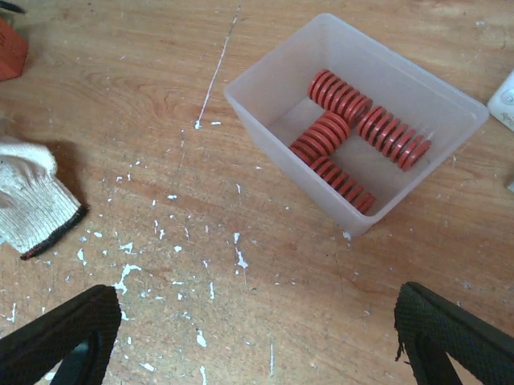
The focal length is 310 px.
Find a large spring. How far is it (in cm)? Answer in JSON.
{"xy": [329, 131], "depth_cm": 24.9}
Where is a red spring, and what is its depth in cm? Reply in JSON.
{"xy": [332, 174], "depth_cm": 23.4}
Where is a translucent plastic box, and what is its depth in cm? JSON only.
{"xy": [270, 102], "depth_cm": 27.2}
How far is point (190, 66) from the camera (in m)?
0.347
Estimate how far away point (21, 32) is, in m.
0.428
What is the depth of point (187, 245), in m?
0.266
